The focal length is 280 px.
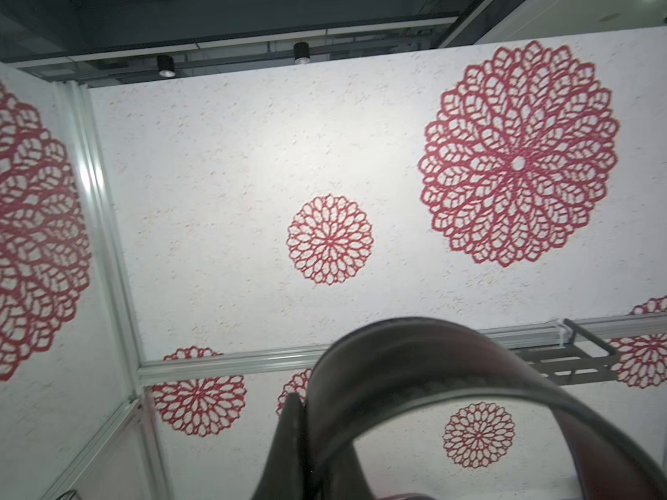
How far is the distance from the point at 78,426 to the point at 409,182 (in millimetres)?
693

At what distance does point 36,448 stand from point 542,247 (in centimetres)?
89.7

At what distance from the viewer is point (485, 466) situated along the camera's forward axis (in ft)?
2.26

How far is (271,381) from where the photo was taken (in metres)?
0.61

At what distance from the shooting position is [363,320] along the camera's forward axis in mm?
598

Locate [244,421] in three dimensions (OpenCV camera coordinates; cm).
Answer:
(-20.3, 36.5, 62.6)

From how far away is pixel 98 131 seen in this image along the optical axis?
475 mm

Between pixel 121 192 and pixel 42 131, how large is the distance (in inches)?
5.20

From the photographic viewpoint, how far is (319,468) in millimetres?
63

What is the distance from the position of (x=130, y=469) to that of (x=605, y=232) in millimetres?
1049

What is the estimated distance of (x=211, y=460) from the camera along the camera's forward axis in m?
0.64

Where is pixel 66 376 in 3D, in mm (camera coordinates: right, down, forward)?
(-424, 189, 418)

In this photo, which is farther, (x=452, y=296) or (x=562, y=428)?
(x=452, y=296)

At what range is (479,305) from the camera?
1.989ft

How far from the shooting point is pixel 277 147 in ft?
1.67

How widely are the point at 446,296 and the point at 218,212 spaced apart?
487mm

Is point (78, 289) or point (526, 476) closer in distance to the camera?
point (78, 289)

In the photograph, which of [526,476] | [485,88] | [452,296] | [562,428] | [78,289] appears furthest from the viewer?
[526,476]

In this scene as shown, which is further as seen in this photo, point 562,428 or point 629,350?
point 629,350

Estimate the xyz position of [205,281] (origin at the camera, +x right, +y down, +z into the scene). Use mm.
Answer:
(-261, 60, 551)

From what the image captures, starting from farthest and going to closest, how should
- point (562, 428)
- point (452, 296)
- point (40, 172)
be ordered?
point (452, 296), point (40, 172), point (562, 428)

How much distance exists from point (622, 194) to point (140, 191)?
0.92 metres

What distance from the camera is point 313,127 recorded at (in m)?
0.51
